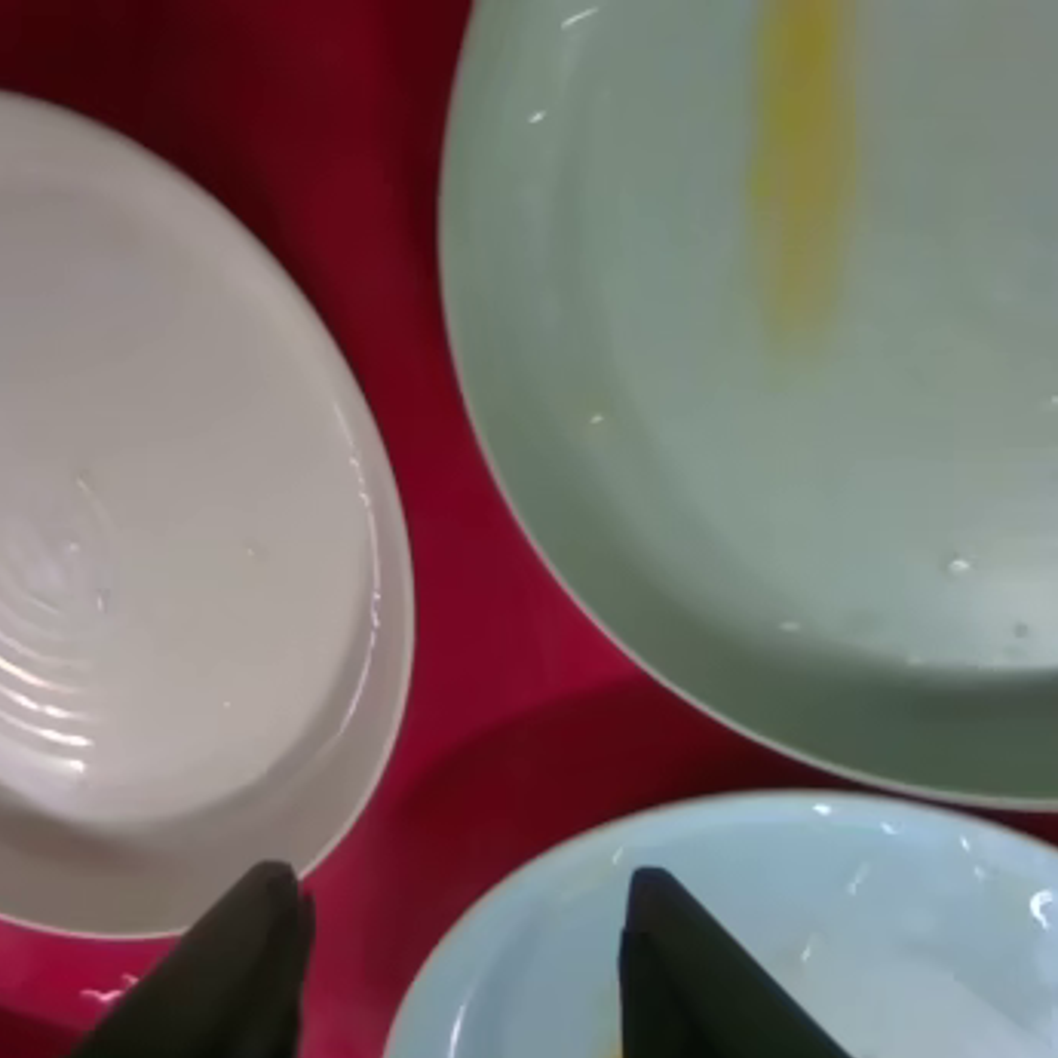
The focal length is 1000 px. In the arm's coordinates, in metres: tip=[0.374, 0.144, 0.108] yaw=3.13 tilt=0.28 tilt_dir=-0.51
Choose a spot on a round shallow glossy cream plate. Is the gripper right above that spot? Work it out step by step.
Round shallow glossy cream plate: pixel (23, 486)
Going straight down, the gripper lands at: (582, 591)
Error right in the image ~ -0.134 m
Error up in the image ~ 0.006 m
Image right, in the arm's axes = (cos(yaw), sin(yaw)) = (cos(3.13), sin(3.13)) = (-1.000, 0.012)
Image up, in the arm's axes = (-sin(yaw), cos(yaw)) = (-0.012, -1.000)
Move = error right * image right + error up * image up = -0.134 * (-1.000, 0.012) + 0.006 * (-0.012, -1.000) = (0.134, -0.008) m
New position = tip + move = (0.374, 0.144) + (0.134, -0.008) = (0.508, 0.136) m
Length of the move = sqrt(0.134**2 + (-0.008)**2) = 0.134 m
Lined up (within 0.02 m)? 0.134 >= 0.02, so no
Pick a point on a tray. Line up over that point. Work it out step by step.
Tray: pixel (283, 93)
Going straight down, the gripper lands at: (582, 591)
Error right in the image ~ -0.064 m
Error up in the image ~ 0.088 m
Image right, in the arm's axes = (cos(yaw), sin(yaw)) = (cos(3.13), sin(3.13)) = (-1.000, 0.012)
Image up, in the arm's axes = (-sin(yaw), cos(yaw)) = (-0.012, -1.000)
Move = error right * image right + error up * image up = -0.064 * (-1.000, 0.012) + 0.088 * (-0.012, -1.000) = (0.063, -0.089) m
New position = tip + move = (0.374, 0.144) + (0.063, -0.089) = (0.437, 0.055) m
Length of the move = sqrt(0.063**2 + (-0.089)**2) = 0.109 m
Lined up to begin with (within 0.02 m)? 0.109 >= 0.02, so no
